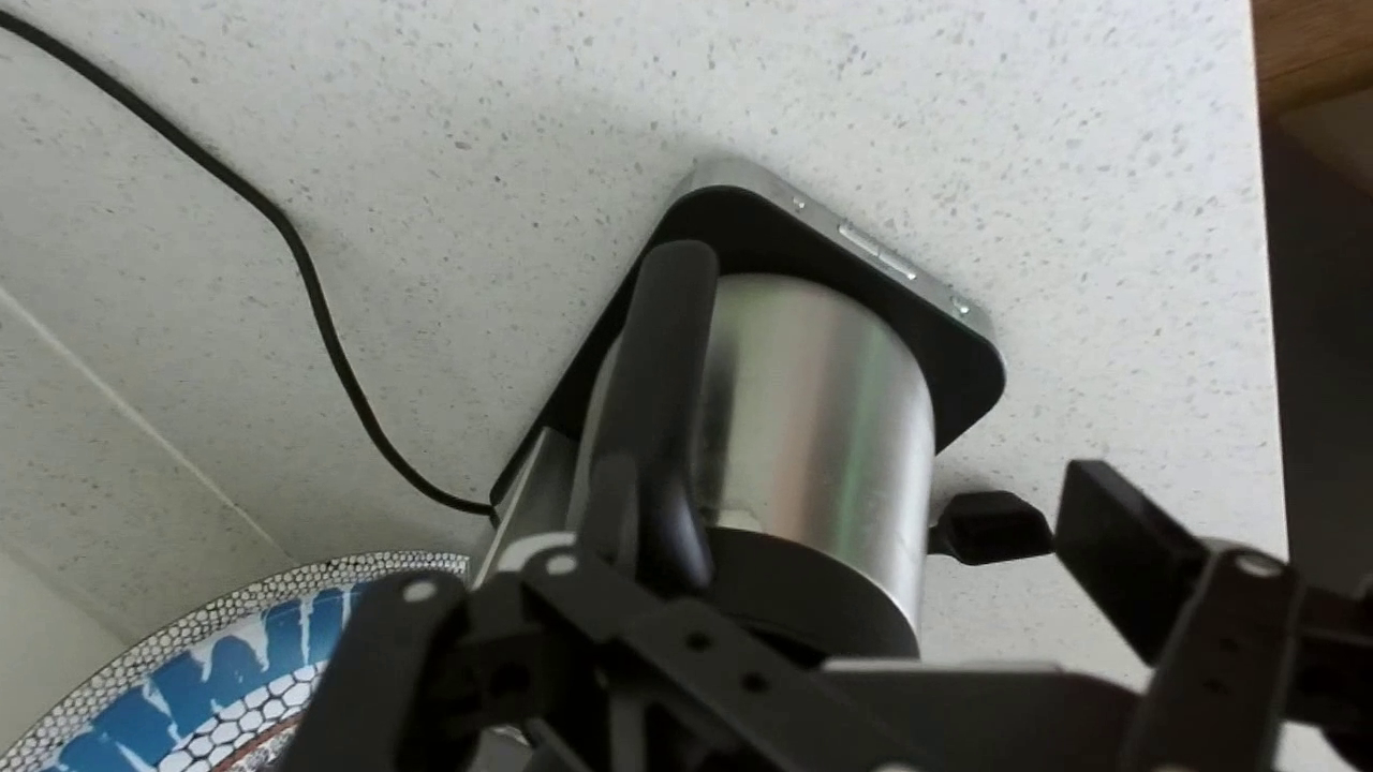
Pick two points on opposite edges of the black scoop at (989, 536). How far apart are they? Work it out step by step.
Actual span ≈ 4.1 cm
Edge pixels: (987, 491), (991, 563)
Apparent span = √((991 − 987)² + (563 − 491)²) = 72 px
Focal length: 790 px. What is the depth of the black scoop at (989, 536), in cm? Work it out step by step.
Depth = focal length × actual span / apparent span = 790 × 4.1 / 72 = 45.0 cm
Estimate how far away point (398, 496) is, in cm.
52.5
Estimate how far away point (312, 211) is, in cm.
39.4
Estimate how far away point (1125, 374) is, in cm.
38.0
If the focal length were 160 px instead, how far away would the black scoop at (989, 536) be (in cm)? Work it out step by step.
Depth = focal length × actual span / apparent span = 160 × 4.1 / 72 = 9.1 cm
